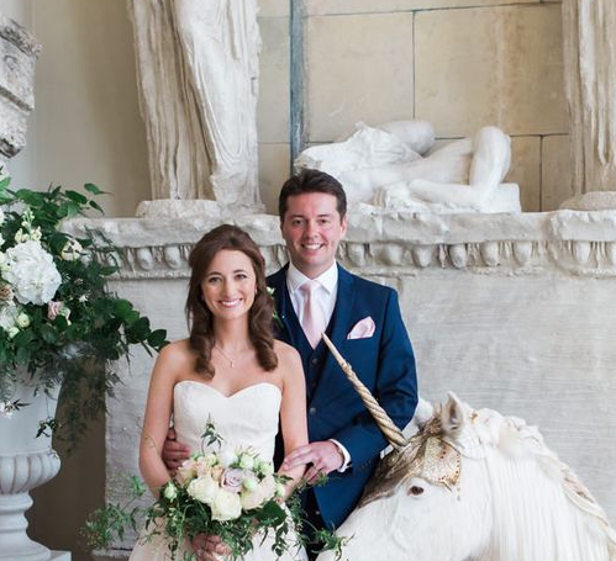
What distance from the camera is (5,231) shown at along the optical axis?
8.53 ft

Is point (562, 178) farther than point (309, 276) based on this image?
Yes

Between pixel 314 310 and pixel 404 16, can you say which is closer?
pixel 314 310

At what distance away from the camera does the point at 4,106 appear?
12.8ft

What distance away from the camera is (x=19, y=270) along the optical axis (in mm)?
2469

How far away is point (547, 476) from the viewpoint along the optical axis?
1.77 m

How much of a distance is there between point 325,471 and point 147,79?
2.15 m

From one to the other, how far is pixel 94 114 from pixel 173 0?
849 mm

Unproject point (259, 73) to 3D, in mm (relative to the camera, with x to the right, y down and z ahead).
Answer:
(-191, -828, 4025)

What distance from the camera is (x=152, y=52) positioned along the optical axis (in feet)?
12.4

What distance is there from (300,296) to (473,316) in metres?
0.88

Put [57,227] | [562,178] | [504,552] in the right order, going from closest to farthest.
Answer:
[504,552] → [57,227] → [562,178]

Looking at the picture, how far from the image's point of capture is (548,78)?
3739 mm

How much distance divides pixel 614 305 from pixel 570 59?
921mm

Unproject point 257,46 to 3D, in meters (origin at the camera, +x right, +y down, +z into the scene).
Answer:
(-0.19, -0.90, 3.86)

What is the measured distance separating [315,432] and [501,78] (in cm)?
199

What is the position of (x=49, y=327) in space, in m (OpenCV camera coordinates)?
(-0.66, 0.12, 2.54)

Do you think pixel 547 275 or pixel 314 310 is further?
pixel 547 275

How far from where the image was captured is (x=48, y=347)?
260cm

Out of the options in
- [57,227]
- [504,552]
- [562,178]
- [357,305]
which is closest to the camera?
[504,552]

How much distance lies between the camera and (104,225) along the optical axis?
3447 millimetres

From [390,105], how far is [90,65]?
52.3 inches

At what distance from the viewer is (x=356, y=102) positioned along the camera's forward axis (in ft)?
12.9
